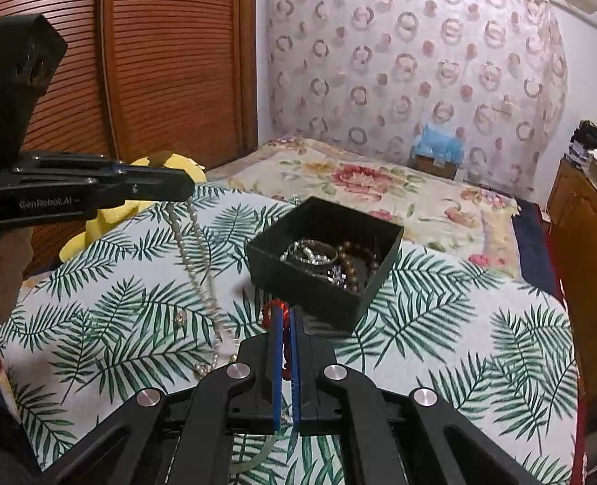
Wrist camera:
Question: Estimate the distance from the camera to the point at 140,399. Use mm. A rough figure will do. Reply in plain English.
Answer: Maybe 62 mm.

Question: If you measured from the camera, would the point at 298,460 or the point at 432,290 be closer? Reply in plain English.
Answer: It's the point at 298,460.

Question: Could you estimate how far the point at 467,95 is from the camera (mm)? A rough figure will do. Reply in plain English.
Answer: The camera is 1553 mm from the point at 467,95.

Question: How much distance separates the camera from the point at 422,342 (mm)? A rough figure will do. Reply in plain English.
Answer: About 256 mm.

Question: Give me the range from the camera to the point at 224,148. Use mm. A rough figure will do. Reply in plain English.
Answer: Somewhere near 1342 mm.

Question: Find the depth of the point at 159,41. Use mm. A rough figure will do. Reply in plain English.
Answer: Roughly 775 mm from the viewpoint.

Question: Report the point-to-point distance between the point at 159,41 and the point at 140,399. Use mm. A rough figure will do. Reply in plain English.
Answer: I get 1161 mm.

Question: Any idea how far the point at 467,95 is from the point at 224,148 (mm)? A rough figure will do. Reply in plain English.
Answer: Around 1663 mm.

